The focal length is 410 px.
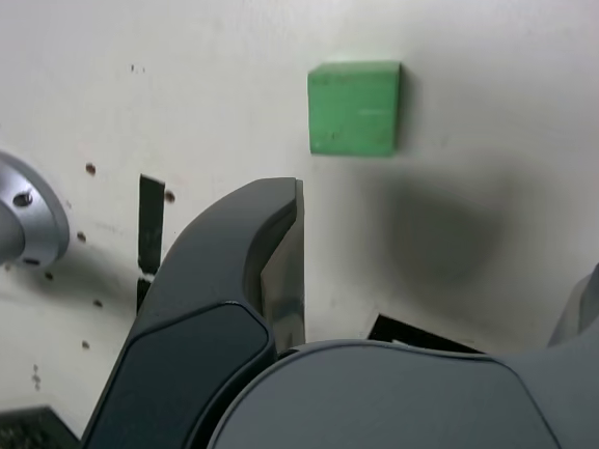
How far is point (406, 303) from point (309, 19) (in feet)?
0.614

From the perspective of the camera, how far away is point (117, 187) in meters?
0.295

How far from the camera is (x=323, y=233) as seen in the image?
10.61 inches

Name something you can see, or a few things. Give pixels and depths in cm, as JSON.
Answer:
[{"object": "green cube", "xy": [354, 108], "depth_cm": 18.7}]

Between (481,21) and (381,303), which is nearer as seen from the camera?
(481,21)

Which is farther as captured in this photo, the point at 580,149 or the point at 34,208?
the point at 34,208

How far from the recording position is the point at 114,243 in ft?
1.058

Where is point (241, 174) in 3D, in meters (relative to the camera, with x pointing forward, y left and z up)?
(0.264, 0.038, 0.032)

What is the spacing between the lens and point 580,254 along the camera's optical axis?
0.232 meters

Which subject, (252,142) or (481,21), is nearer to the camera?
(481,21)

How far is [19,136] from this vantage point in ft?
0.975

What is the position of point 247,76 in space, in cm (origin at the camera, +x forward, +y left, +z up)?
(23.3, 3.0, 8.5)

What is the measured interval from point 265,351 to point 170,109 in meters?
0.223

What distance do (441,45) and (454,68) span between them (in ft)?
0.043

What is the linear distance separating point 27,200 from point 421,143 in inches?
11.38

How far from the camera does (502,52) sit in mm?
196

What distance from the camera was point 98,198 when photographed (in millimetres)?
305

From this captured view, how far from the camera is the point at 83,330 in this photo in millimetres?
388
